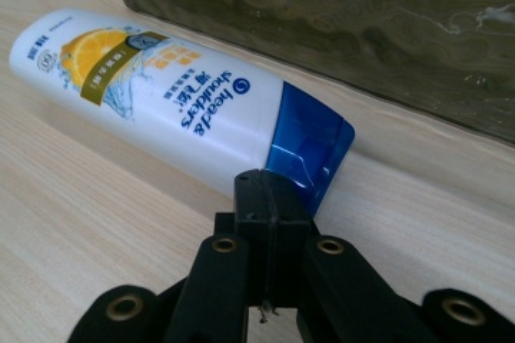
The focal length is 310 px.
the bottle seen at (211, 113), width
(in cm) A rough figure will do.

5 cm.

